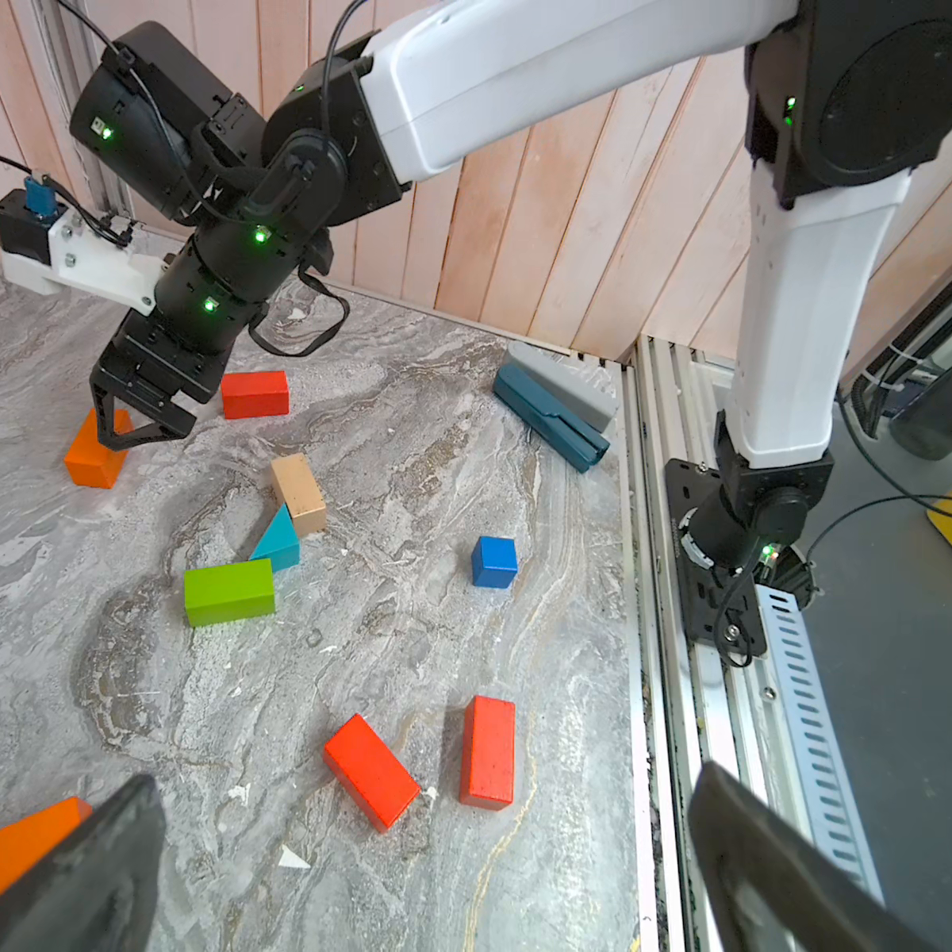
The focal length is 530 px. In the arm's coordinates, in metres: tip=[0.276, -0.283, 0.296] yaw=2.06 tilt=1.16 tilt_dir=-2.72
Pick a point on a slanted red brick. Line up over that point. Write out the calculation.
Slanted red brick: at (370, 771)
Going straight down, the gripper lands at: (359, 903)
Gap right in the image ≈ 0.001 m
Gap up in the image ≈ 0.059 m
Image right, in the arm's axes = (cos(yaw), sin(yaw)) = (cos(2.06), sin(2.06)) = (-0.470, 0.883)
Image up, in the arm's axes = (-sin(yaw), cos(yaw)) = (-0.883, -0.470)
Move = gap right * image right + gap up * image up = 0.001 * (-0.470, 0.883) + 0.059 * (-0.883, -0.470) = (-0.053, -0.027) m
Target = tip + move = (0.276, -0.283) + (-0.053, -0.027) = (0.223, -0.310) m
Distance to move = sqrt((-0.053)^2 + (-0.027)^2) = 0.059 m
Lined up to begin with (within 0.02 m)? 0.059 >= 0.02, so no
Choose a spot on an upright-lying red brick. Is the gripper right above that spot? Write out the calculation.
Upright-lying red brick: at (489, 751)
Going straight down, the gripper lands at: (359, 903)
Gap right in the image ≈ 0.077 m
Gap up in the image ≈ 0.074 m
Image right, in the arm's axes = (cos(yaw), sin(yaw)) = (cos(2.06), sin(2.06)) = (-0.470, 0.883)
Image up, in the arm's axes = (-sin(yaw), cos(yaw)) = (-0.883, -0.470)
Move = gap right * image right + gap up * image up = 0.077 * (-0.470, 0.883) + 0.074 * (-0.883, -0.470) = (-0.102, 0.033) m
Target = tip + move = (0.276, -0.283) + (-0.102, 0.033) = (0.174, -0.250) m
Distance to move = sqrt((-0.102)^2 + 0.033^2) = 0.107 m
Lined up (within 0.02 m)? 0.107 >= 0.02, so no
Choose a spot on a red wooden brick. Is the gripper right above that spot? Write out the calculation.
Red wooden brick: at (255, 394)
Going straight down, the gripper lands at: (359, 903)
Gap right in the image ≈ -0.124 m
Gap up in the image ≈ 0.353 m
Image right, in the arm's axes = (cos(yaw), sin(yaw)) = (cos(2.06), sin(2.06)) = (-0.470, 0.883)
Image up, in the arm's axes = (-sin(yaw), cos(yaw)) = (-0.883, -0.470)
Move = gap right * image right + gap up * image up = -0.124 * (-0.470, 0.883) + 0.353 * (-0.883, -0.470) = (-0.253, -0.275) m
Target = tip + move = (0.276, -0.283) + (-0.253, -0.275) = (0.023, -0.558) m
Distance to move = sqrt((-0.253)^2 + (-0.275)^2) = 0.374 m
Lined up (within 0.02 m)? 0.374 >= 0.02, so no
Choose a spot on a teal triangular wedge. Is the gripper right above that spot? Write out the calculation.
Teal triangular wedge: at (278, 541)
Going straight down, the gripper lands at: (359, 903)
Gap right in the image ≈ -0.078 m
Gap up in the image ≈ 0.206 m
Image right, in the arm's axes = (cos(yaw), sin(yaw)) = (cos(2.06), sin(2.06)) = (-0.470, 0.883)
Image up, in the arm's axes = (-sin(yaw), cos(yaw)) = (-0.883, -0.470)
Move = gap right * image right + gap up * image up = -0.078 * (-0.470, 0.883) + 0.206 * (-0.883, -0.470) = (-0.145, -0.166) m
Target = tip + move = (0.276, -0.283) + (-0.145, -0.166) = (0.131, -0.449) m
Distance to move = sqrt((-0.145)^2 + (-0.166)^2) = 0.220 m
Lined up (within 0.02 m)? 0.220 >= 0.02, so no
